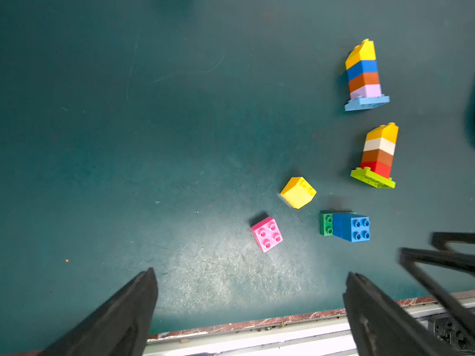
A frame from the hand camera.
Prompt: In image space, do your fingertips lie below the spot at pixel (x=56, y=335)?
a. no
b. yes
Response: a.

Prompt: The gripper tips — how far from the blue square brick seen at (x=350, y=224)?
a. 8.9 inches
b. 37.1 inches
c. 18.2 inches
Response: a.

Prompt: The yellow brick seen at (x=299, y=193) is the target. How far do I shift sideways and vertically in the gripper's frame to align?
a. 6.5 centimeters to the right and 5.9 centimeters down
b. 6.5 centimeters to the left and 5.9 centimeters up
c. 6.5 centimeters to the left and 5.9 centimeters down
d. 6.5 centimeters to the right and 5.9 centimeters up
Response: a.

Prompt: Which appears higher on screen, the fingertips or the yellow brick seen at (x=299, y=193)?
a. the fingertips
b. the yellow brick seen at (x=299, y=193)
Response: b.

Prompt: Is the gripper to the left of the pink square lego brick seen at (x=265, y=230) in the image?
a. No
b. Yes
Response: b.

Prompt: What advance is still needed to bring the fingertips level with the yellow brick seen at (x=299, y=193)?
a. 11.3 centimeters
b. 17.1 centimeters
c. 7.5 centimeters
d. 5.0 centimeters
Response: b.

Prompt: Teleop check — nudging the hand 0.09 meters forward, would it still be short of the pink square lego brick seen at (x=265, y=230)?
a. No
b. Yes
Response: b.

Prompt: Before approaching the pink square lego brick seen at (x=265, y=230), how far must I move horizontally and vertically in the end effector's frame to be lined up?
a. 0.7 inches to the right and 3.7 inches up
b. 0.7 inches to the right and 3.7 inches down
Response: b.

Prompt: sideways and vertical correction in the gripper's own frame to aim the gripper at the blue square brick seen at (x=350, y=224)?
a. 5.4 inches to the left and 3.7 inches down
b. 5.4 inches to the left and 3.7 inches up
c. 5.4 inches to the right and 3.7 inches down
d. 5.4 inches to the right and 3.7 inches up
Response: c.

